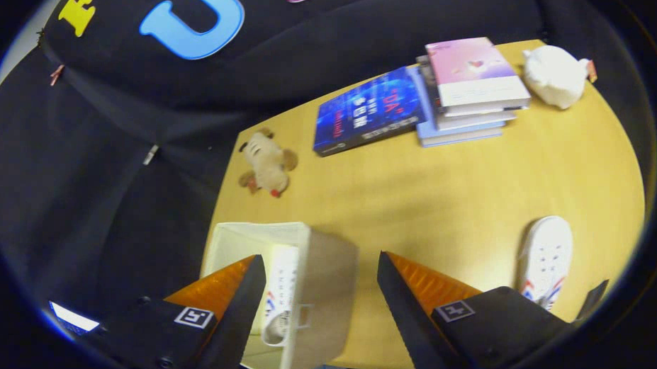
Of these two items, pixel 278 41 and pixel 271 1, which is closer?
pixel 271 1

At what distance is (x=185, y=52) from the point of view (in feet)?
1.746

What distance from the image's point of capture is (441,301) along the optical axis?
8.4 cm

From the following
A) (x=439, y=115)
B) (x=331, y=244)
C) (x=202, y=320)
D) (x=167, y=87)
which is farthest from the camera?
(x=167, y=87)

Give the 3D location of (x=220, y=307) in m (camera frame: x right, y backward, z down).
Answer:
(-0.047, -0.083, 0.065)

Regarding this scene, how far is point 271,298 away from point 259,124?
690mm

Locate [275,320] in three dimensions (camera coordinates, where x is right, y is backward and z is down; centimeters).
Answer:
(-9.6, -35.9, 29.7)

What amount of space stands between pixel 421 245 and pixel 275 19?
0.704 meters

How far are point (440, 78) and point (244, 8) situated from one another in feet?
1.814

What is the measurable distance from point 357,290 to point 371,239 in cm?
10.6

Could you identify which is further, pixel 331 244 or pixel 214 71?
pixel 214 71

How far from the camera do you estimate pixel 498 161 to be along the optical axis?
319mm

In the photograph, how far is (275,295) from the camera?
0.401 meters

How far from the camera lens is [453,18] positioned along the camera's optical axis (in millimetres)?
424

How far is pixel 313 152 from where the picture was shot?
1.901 ft

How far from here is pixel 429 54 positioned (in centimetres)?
40.5

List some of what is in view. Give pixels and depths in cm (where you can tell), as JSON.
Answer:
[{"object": "white storage box", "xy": [324, 285], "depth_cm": 27.8}, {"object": "small plush dog", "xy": [266, 163], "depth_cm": 55.9}, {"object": "white plush toy", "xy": [553, 75]}, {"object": "blue book", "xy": [368, 110], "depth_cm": 46.8}, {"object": "wooden table", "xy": [429, 200], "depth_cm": 36.6}]

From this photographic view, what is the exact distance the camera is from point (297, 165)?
0.590m
